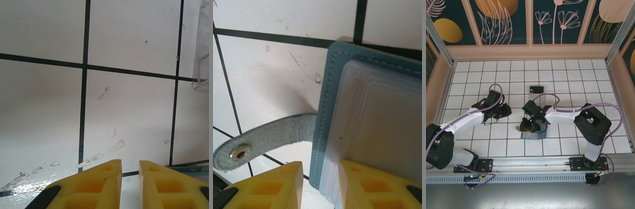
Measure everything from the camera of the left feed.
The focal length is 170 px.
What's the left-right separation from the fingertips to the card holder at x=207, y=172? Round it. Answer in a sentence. The left/right displacement of the card holder at x=207, y=172 relative to the tool tip is 10cm to the right.
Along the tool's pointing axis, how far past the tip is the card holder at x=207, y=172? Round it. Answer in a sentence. Ignoring sideways offset, the card holder at x=207, y=172 is ahead of the fingertips along the gripper's axis by 9cm.
